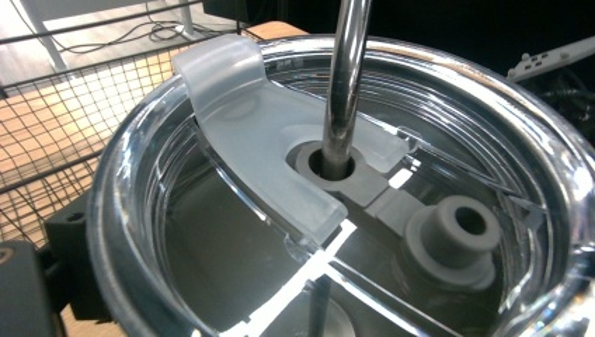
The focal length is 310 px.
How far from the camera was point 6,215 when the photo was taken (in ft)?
0.896

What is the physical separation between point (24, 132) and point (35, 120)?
2.5 centimetres

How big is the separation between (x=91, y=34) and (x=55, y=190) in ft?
6.992

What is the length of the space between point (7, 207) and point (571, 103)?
1.622ft

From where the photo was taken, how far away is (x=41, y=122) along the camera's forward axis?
0.369 meters

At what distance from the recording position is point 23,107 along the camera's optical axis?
0.390m

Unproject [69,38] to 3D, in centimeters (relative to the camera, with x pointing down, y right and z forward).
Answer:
(-80.6, -141.4, 187.1)

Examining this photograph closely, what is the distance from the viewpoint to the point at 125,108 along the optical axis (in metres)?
0.399

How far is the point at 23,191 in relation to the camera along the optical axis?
0.298m

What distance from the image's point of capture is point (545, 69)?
0.792 ft

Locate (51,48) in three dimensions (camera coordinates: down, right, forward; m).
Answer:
(-0.601, -1.231, 1.509)

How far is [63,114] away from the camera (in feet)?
1.257

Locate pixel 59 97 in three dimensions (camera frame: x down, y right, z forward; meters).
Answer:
(-0.096, -0.322, 0.408)

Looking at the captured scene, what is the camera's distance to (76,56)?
5.627ft

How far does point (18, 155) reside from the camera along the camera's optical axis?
0.331 metres
